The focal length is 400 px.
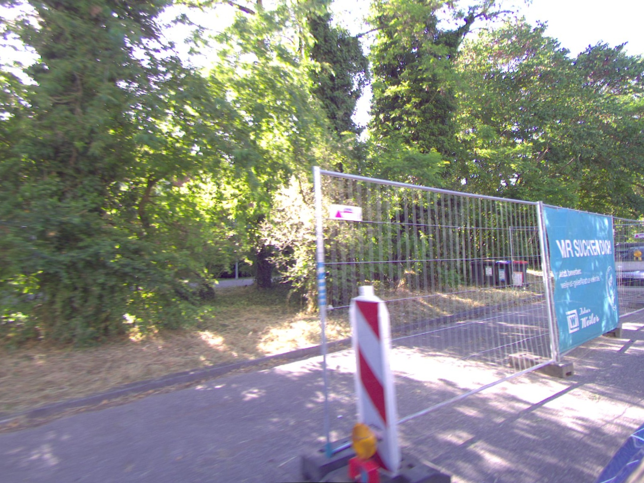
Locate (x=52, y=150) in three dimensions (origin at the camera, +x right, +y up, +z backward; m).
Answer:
(-4.00, 1.30, -5.92)

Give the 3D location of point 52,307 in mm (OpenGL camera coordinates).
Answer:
(-3898, -919, -5817)

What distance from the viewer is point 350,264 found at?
8.64 metres

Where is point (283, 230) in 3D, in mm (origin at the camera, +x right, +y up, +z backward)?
(-893, 252, -9237)

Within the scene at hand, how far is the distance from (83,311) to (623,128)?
75.7 feet

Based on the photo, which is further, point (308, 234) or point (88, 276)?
point (308, 234)

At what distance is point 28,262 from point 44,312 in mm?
1174

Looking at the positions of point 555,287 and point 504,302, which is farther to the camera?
point 504,302

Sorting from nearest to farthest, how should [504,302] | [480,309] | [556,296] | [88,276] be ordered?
[556,296] < [88,276] < [480,309] < [504,302]

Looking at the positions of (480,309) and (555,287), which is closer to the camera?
(555,287)

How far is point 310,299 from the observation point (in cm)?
823

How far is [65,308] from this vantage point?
5996 mm

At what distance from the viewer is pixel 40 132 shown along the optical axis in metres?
5.20

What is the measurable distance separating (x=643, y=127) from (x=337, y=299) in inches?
825

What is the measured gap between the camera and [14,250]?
188 inches

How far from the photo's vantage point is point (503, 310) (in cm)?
958

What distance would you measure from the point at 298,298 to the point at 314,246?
230cm

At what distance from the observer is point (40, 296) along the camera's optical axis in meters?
5.60

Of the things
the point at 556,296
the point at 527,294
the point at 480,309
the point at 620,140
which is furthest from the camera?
the point at 620,140

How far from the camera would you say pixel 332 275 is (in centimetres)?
864

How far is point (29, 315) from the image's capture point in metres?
5.06

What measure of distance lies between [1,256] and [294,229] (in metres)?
5.50

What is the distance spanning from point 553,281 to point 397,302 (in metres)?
4.83
